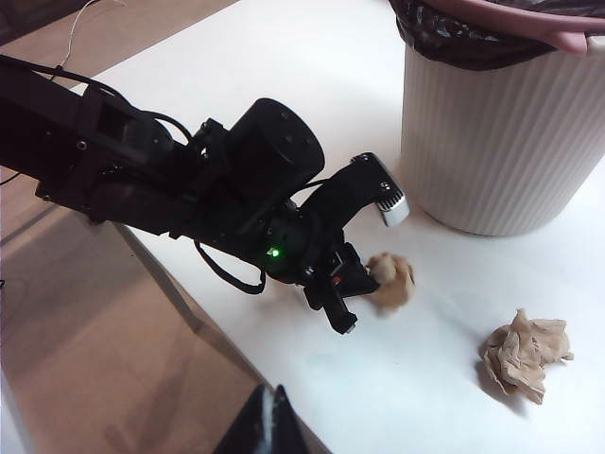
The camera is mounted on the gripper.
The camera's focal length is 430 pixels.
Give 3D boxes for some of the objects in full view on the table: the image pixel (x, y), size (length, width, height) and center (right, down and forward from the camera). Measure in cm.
1. crumpled brown paper: [515, 355], [6.9, 5.8, 4.1], [19.1, 10.8, 36.9] cm

